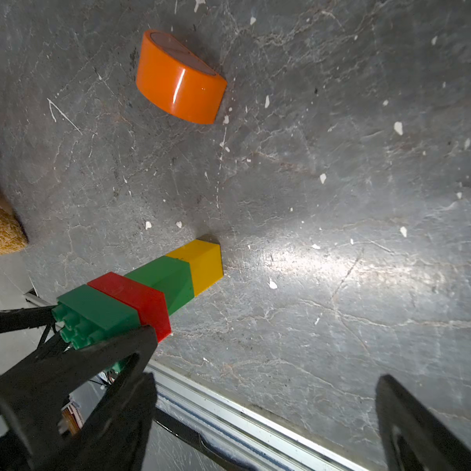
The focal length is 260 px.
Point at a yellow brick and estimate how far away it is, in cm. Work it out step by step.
Position in the image: (199, 252)
Edges: (188, 243), (215, 282)
Span in pixels = sqrt((215 - 188)**2 + (282 - 243)**2) = 47 px
Real span ~ 4.1 cm
Depth = focal length * real span / span in pixels = 260 * 4.1 / 47 = 22.7 cm
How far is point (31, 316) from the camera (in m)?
0.176
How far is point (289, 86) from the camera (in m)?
0.170
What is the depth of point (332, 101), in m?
0.160
